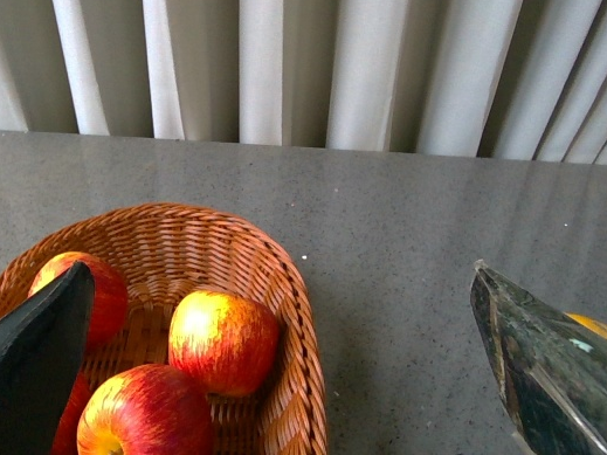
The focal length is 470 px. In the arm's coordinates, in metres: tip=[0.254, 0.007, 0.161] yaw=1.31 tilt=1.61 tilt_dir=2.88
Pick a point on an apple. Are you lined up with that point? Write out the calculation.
Apple: pixel (225, 335)
Where the gripper would land if lowered vertically: below the picture
Offset right in the picture ≈ -0.011 m
Offset up in the picture ≈ 0.133 m
Picture right, in the arm's axes = (cos(yaw), sin(yaw)) = (cos(1.31), sin(1.31)) = (0.258, 0.966)
Picture up, in the arm's axes = (-sin(yaw), cos(yaw)) = (-0.966, 0.258)
Move = offset right · picture right + offset up · picture up = -0.011 · (0.258, 0.966) + 0.133 · (-0.966, 0.258) = (-0.131, 0.024) m
Target = tip + move = (0.254, 0.007) + (-0.131, 0.024) = (0.123, 0.031) m
Length of the move = √((-0.131)² + 0.024²) = 0.133 m
Lined up (within 0.02 m)? 0.133 ≥ 0.02, so no
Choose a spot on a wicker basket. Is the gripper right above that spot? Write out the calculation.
Wicker basket: pixel (172, 249)
Where the gripper would land if lowered vertically: below the picture
Offset right in the picture ≈ -0.061 m
Offset up in the picture ≈ 0.271 m
Picture right, in the arm's axes = (cos(yaw), sin(yaw)) = (cos(1.31), sin(1.31)) = (0.258, 0.966)
Picture up, in the arm's axes = (-sin(yaw), cos(yaw)) = (-0.966, 0.258)
Move = offset right · picture right + offset up · picture up = -0.061 · (0.258, 0.966) + 0.271 · (-0.966, 0.258) = (-0.278, 0.011) m
Target = tip + move = (0.254, 0.007) + (-0.278, 0.011) = (-0.024, 0.018) m
Length of the move = √((-0.278)² + 0.011²) = 0.278 m
Lined up (within 0.02 m)? 0.278 ≥ 0.02, so no
